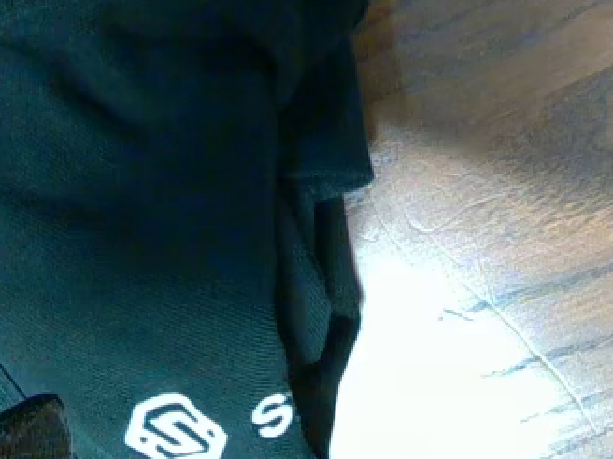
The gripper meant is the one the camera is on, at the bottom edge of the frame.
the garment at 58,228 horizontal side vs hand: left
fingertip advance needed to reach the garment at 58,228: 1.7 inches
